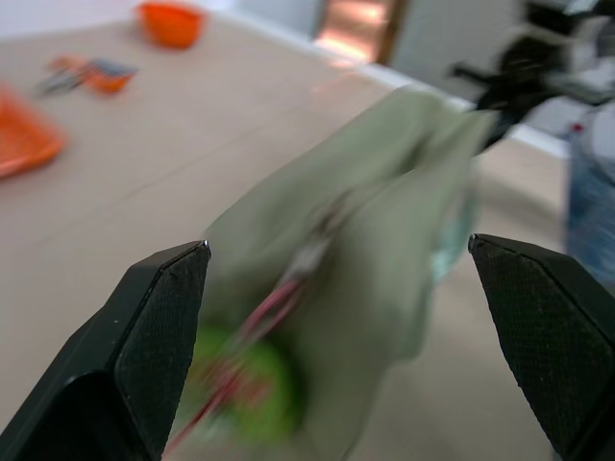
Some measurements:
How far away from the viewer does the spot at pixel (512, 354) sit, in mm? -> Roughly 83 mm from the viewpoint.
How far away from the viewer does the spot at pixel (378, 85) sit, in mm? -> Roughly 711 mm from the viewpoint.
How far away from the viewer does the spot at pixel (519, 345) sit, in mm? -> Roughly 81 mm from the viewpoint.
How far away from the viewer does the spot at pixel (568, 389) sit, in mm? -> Roughly 65 mm from the viewpoint.
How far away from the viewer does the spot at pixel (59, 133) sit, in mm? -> Roughly 384 mm from the viewpoint.
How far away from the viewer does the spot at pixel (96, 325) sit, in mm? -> Roughly 63 mm from the viewpoint.
